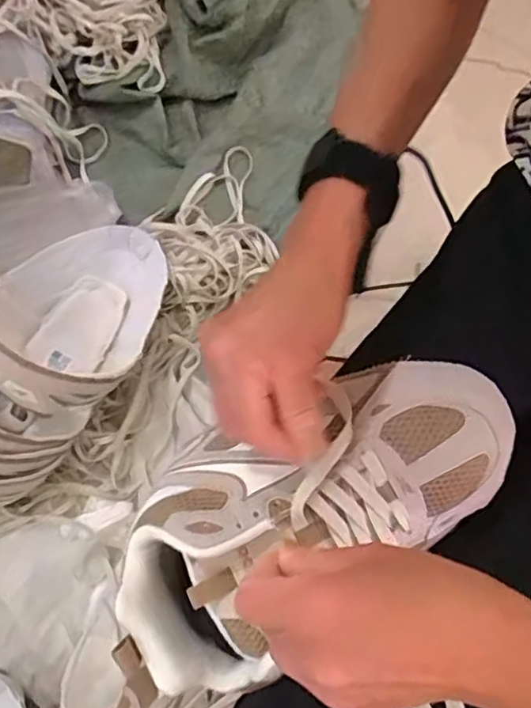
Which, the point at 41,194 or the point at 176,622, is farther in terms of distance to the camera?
the point at 41,194

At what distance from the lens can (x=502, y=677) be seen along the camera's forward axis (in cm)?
20.6

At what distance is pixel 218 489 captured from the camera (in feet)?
1.070

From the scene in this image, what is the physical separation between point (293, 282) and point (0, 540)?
0.576 m

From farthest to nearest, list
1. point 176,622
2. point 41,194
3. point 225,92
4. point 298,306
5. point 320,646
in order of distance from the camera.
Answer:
point 225,92 → point 41,194 → point 176,622 → point 298,306 → point 320,646

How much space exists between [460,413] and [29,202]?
63.2 cm

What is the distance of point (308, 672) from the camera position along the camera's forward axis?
0.222 m

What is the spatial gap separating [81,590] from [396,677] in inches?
22.44

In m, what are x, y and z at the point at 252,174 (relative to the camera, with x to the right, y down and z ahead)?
(-0.015, -0.241, 0.831)

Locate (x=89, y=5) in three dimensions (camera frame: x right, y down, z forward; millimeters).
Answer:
(-230, -463, 849)

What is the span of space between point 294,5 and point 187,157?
0.245 meters

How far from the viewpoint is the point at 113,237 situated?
2.405 feet

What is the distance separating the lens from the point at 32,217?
777mm

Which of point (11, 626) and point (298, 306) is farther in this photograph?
point (11, 626)

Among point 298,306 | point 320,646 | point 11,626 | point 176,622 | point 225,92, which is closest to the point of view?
point 320,646

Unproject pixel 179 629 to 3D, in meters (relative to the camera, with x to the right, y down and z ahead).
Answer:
(-0.047, 0.154, 0.327)

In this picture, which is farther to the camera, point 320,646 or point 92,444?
point 92,444

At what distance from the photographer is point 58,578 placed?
27.93 inches

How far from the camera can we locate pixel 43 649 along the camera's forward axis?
2.256 ft

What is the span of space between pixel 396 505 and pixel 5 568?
0.553 meters

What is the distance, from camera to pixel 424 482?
320mm

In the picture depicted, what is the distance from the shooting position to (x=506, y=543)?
1.139 ft
